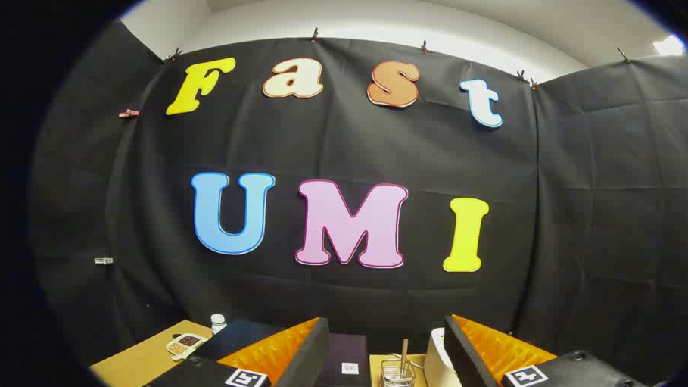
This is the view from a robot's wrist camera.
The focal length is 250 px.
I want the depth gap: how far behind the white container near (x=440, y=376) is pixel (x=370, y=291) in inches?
about 15.9 inches
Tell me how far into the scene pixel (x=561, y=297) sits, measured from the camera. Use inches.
about 23.4 inches
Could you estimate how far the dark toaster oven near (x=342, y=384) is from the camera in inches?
about 11.2 inches
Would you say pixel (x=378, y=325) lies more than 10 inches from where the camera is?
yep
